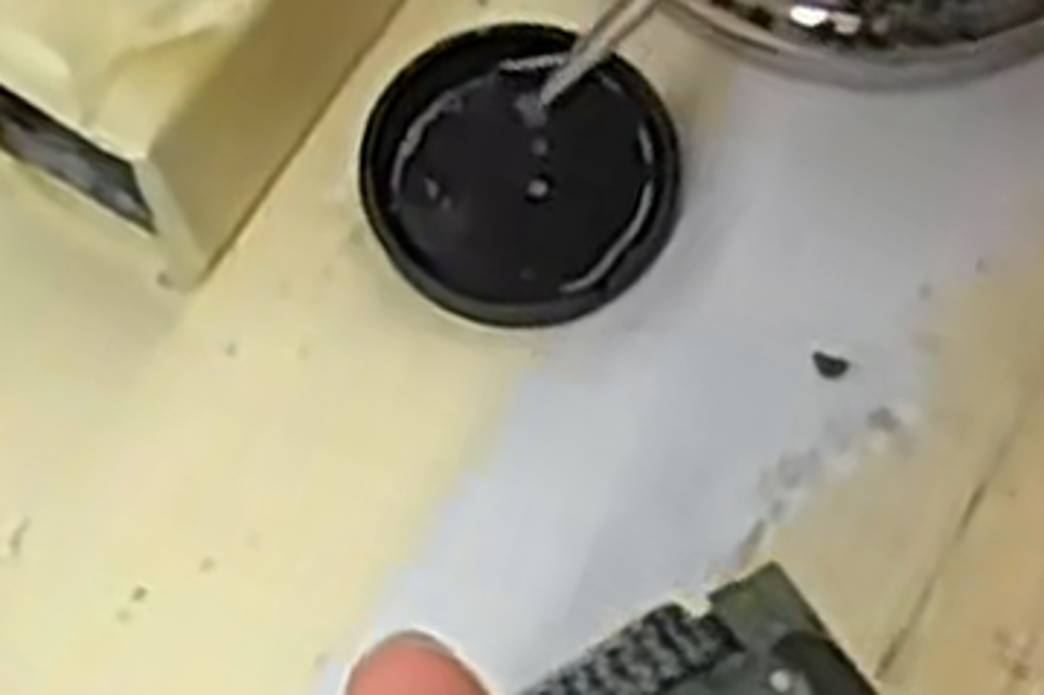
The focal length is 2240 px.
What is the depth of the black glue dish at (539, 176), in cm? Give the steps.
Opposite edges: (357, 176), (682, 176)
Real size: about 3.8 cm
Size in pixels = 682 - 357 = 325 px
Distance from the camera = focal length * real size / size in pixels = 2240 * 3.8 / 325 = 26.2 cm
